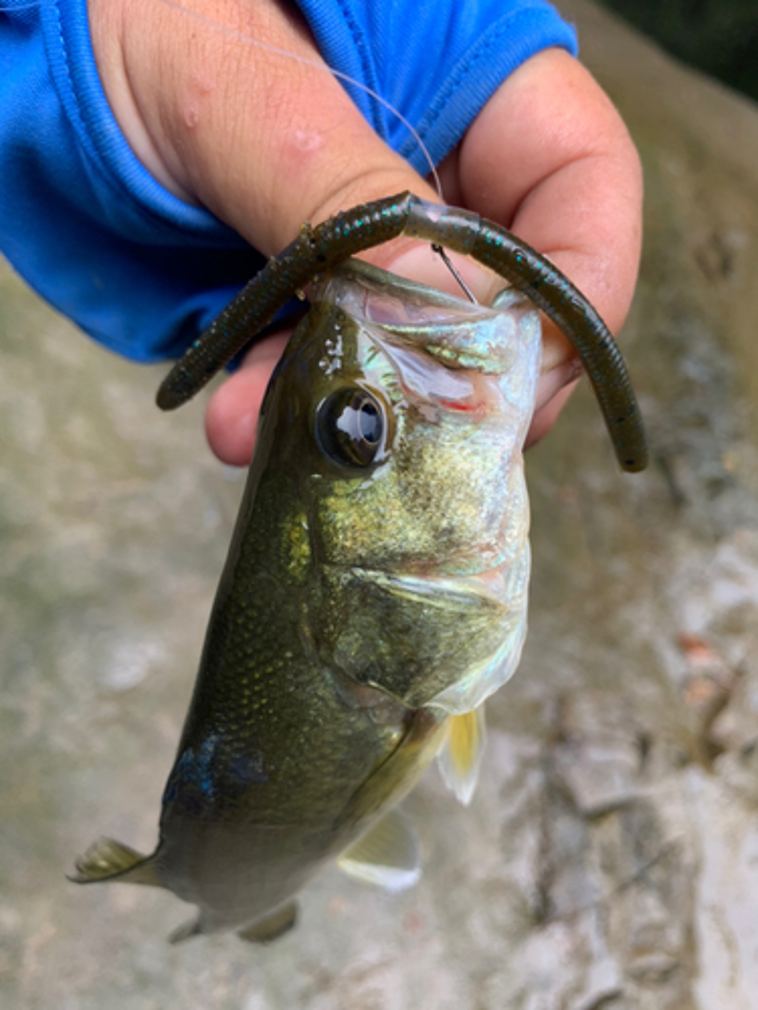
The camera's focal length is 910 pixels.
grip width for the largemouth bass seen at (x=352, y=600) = 6 cm
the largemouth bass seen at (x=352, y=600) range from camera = 17 cm
